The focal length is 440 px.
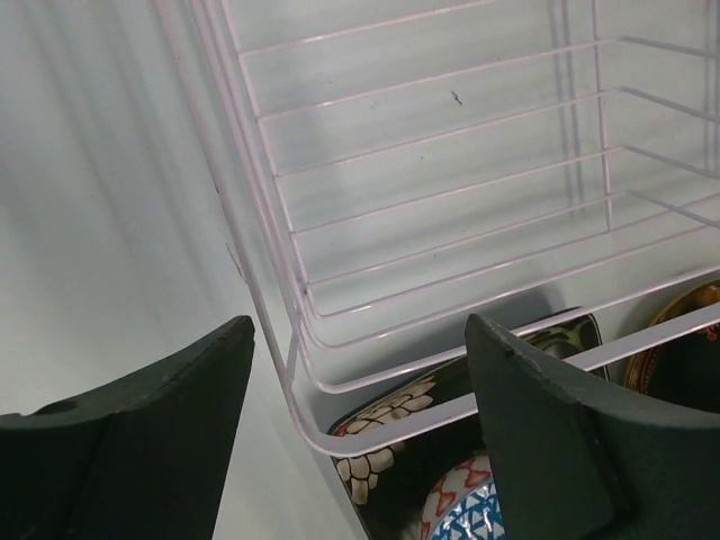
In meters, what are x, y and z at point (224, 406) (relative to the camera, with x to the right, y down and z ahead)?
(-0.038, 0.036, 0.119)

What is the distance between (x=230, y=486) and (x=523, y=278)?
24.0 cm

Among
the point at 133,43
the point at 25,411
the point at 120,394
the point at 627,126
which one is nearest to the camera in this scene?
the point at 120,394

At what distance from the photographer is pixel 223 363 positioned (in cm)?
11.8

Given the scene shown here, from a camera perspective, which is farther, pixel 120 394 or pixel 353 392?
pixel 353 392

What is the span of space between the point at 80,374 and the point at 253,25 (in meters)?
0.21

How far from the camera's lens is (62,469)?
0.06 m

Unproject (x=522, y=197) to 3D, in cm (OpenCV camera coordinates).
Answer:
(10.2, -4.9, 28.2)

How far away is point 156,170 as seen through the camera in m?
0.23

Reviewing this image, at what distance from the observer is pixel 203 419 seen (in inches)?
4.08

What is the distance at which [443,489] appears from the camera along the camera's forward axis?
10.68 inches

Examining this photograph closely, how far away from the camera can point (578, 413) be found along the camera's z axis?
0.236 ft

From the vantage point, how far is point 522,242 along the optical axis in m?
0.29

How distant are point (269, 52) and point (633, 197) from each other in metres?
0.25

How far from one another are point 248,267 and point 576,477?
211 millimetres

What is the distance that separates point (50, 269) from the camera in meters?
0.23

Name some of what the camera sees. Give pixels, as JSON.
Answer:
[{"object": "clear ribbed plastic dish rack", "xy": [451, 201]}]

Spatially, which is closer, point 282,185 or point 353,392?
point 282,185
